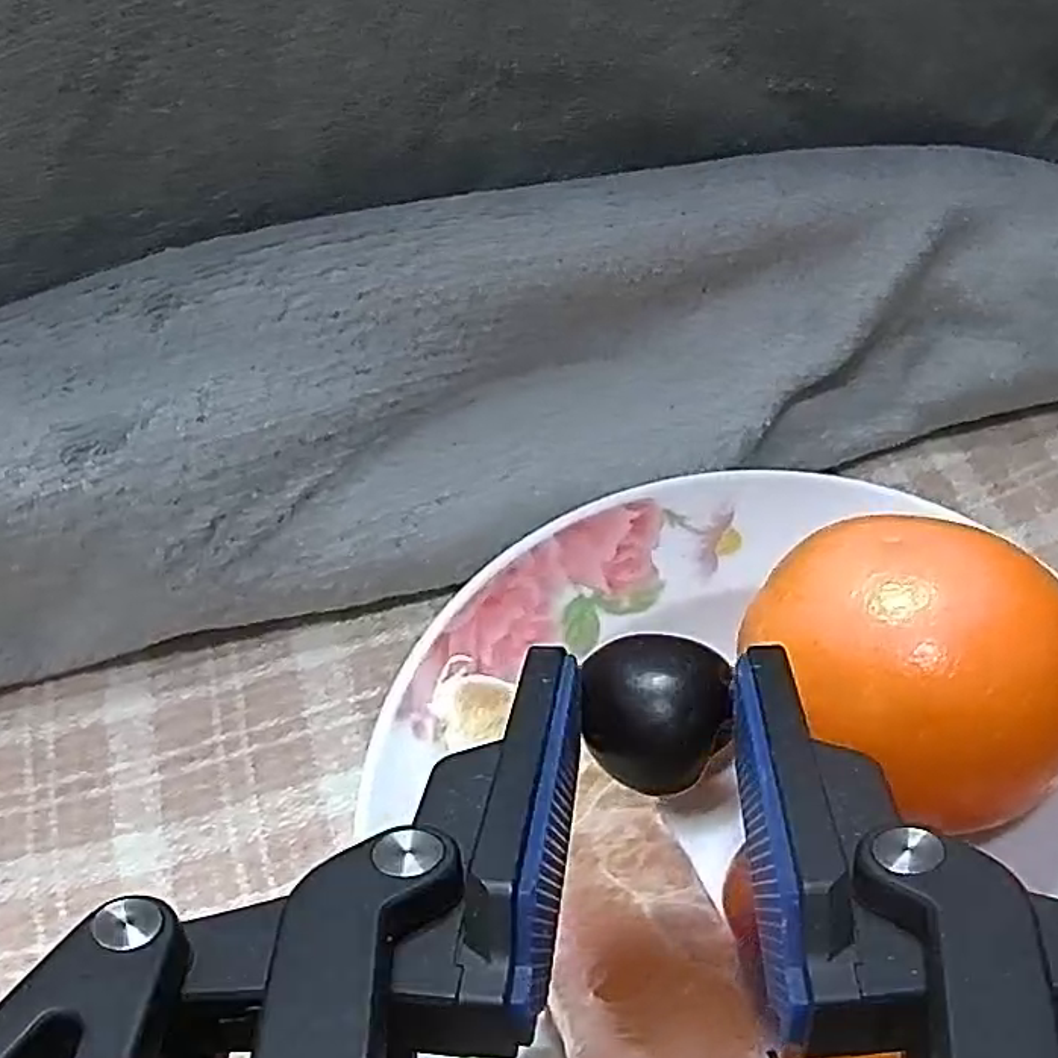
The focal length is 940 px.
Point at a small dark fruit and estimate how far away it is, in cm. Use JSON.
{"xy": [657, 714], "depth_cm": 11.8}
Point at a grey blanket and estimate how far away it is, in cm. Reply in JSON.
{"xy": [313, 97], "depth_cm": 18.3}
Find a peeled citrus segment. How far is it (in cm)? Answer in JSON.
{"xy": [669, 1037], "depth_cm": 12.7}
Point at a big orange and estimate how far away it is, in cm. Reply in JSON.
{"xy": [926, 673], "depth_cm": 15.6}
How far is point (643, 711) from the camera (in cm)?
11.9
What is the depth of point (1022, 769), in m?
0.157
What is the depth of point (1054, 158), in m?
0.314
